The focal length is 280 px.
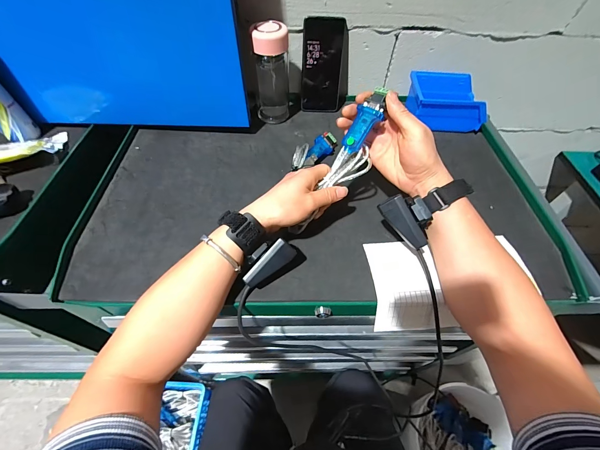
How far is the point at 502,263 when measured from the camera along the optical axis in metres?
0.307

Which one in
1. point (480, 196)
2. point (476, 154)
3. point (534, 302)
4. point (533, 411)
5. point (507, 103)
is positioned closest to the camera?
point (533, 411)

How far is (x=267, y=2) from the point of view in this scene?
0.489 meters

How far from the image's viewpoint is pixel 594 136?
72.0cm

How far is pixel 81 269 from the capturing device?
35.7cm

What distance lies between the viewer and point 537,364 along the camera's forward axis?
0.264 metres

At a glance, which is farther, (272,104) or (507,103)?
(507,103)

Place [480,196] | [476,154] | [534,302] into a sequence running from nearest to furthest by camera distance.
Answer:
[534,302] < [480,196] < [476,154]

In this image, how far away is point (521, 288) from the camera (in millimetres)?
295

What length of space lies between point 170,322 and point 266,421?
44.8 cm

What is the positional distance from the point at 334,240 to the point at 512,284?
0.208 m

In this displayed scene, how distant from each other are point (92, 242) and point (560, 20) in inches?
34.75

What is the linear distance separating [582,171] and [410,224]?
26.95 inches

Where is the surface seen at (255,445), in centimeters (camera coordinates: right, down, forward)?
(-8.9, 43.8, 55.0)

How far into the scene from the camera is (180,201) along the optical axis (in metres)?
0.430

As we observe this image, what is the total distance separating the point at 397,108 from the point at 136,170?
0.424 metres

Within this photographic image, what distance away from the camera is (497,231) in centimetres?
41.7

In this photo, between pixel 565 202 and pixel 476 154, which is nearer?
pixel 476 154

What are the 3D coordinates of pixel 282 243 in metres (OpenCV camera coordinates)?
(-0.020, 0.022, 0.331)

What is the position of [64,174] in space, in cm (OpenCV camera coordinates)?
(-39.5, -8.5, 46.5)

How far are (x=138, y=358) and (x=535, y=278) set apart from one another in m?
0.474

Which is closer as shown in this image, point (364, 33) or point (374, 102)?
point (374, 102)

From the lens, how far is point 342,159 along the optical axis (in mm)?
362
